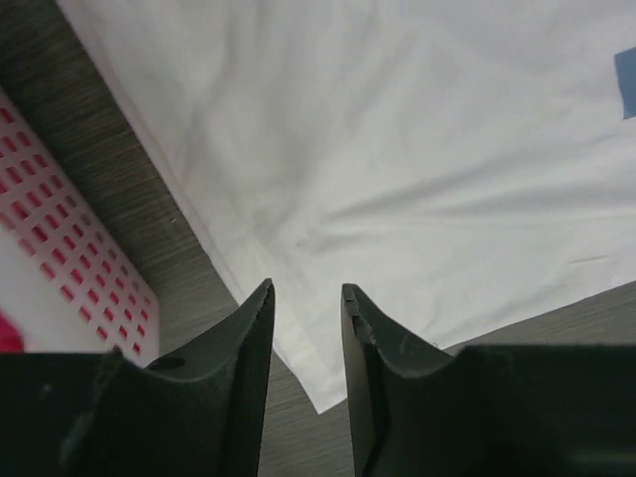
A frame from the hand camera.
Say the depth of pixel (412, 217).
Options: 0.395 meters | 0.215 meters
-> 0.215 meters
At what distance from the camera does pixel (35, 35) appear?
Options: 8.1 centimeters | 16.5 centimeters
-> 16.5 centimeters
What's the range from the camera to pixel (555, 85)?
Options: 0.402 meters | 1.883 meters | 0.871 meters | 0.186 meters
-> 0.186 meters
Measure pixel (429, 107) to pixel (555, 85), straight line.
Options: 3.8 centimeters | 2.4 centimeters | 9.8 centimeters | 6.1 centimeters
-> 6.1 centimeters
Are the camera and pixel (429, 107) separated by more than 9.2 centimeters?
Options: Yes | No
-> Yes
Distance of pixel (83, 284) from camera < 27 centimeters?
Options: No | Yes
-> Yes
